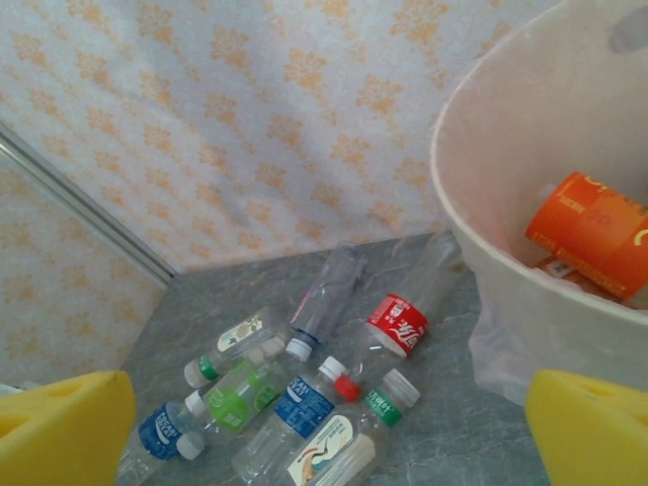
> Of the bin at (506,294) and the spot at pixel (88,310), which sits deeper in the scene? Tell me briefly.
The spot at pixel (88,310), by depth.
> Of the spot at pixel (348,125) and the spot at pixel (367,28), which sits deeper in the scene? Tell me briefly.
The spot at pixel (348,125), by depth.
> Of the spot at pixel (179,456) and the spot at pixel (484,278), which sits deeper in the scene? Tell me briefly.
The spot at pixel (179,456), by depth.
